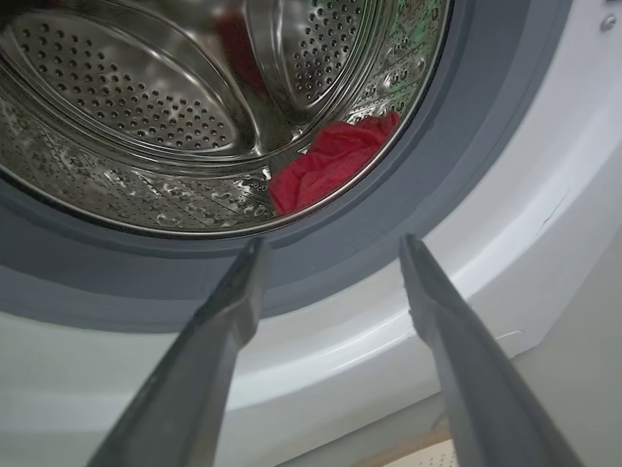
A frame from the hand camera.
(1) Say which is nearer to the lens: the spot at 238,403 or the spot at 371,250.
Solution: spot at 371,250
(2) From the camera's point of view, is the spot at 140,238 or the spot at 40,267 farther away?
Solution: spot at 140,238
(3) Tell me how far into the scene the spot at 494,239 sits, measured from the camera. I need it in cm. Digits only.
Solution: 25.2
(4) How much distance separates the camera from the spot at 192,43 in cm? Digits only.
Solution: 44.4
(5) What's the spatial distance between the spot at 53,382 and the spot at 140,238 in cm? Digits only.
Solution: 10.4
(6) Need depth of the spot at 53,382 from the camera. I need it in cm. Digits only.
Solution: 21.9
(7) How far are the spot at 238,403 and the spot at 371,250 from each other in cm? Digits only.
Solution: 16.4
